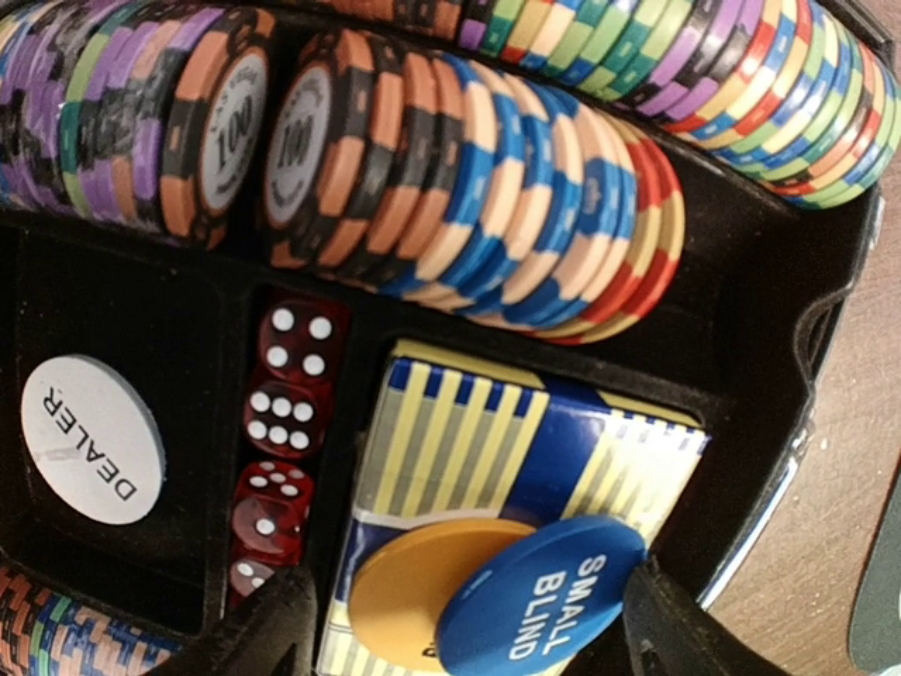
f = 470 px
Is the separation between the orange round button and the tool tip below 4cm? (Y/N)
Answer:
Y
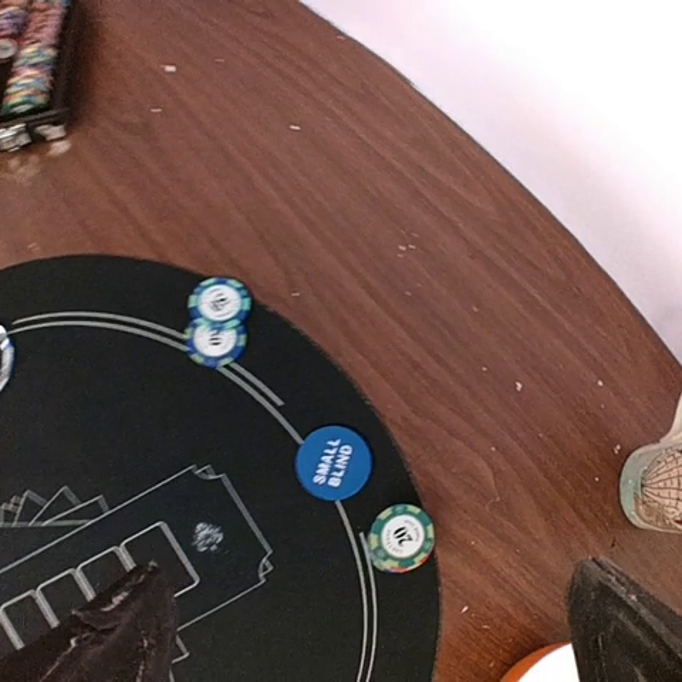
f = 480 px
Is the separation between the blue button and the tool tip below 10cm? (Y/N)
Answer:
N
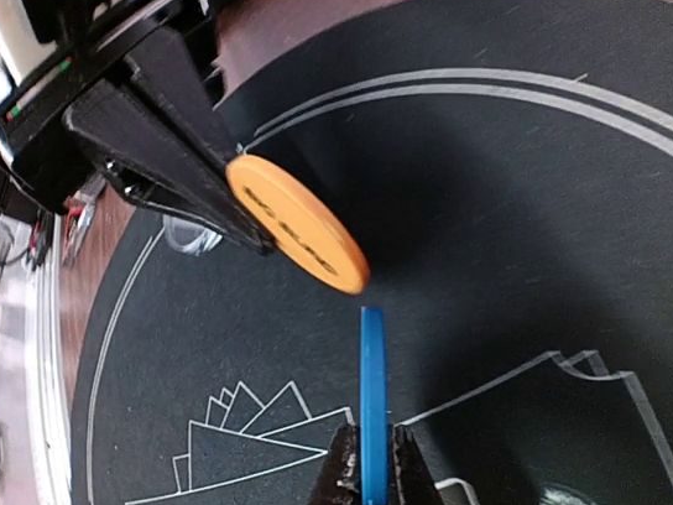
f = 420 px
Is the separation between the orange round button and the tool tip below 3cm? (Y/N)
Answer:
N
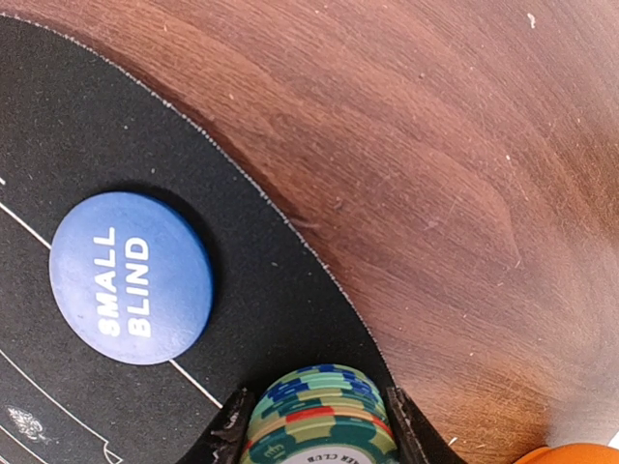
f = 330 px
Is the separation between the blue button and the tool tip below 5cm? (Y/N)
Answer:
N
